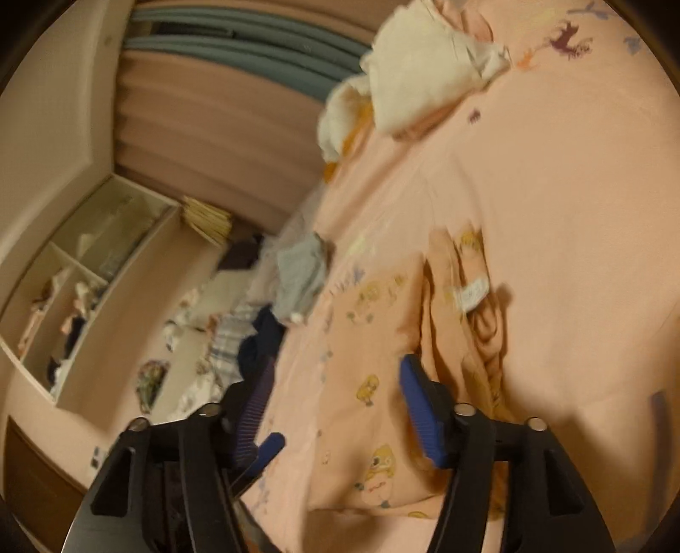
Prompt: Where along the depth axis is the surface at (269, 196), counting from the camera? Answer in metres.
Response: 1.59 metres

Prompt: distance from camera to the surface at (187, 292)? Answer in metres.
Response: 1.55 metres

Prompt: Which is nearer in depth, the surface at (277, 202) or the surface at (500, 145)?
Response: The surface at (500, 145)

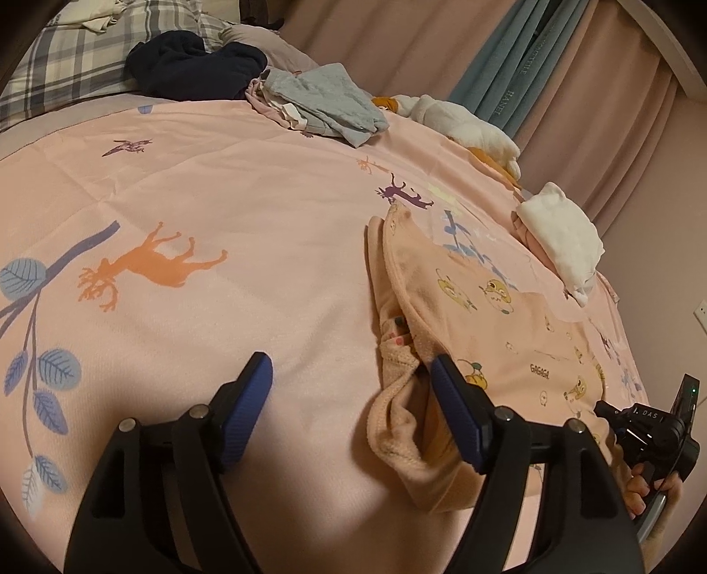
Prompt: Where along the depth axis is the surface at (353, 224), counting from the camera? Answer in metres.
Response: 0.23 metres

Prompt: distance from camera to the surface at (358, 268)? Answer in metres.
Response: 0.18 metres

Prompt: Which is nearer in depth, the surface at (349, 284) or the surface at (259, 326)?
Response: The surface at (259, 326)

